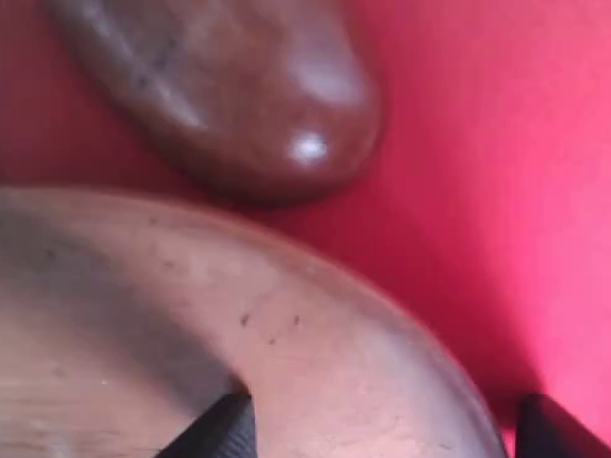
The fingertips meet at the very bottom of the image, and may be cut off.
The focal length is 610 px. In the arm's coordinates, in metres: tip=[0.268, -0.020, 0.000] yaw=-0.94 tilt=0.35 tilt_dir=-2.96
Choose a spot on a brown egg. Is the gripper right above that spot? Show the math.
Brown egg: pixel (255, 95)
Going straight down, the gripper lands at: (391, 440)
Gap right in the image ≈ -0.021 m
Gap up in the image ≈ 0.068 m
Image right, in the arm's axes = (cos(yaw), sin(yaw)) = (cos(-0.94), sin(-0.94)) = (0.590, -0.808)
Image up, in the arm's axes = (-sin(yaw), cos(yaw)) = (0.808, 0.590)
Move = gap right × image right + gap up × image up = -0.021 × (0.590, -0.808) + 0.068 × (0.808, 0.590) = (0.043, 0.057) m
Target = tip + move = (0.268, -0.020) + (0.043, 0.057) = (0.311, 0.037) m
Distance to move = √(0.043² + 0.057²) = 0.071 m
Lined up (within 0.02 m)? 0.071 ≥ 0.02, so no
